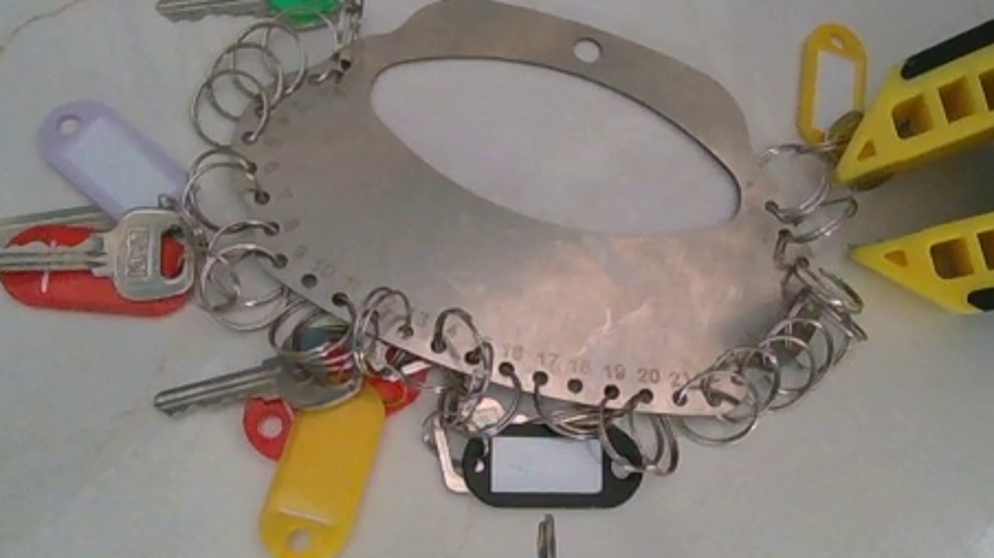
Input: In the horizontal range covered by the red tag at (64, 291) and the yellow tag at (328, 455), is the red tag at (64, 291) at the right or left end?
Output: Left
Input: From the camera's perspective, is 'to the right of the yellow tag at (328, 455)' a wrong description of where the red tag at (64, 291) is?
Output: Yes
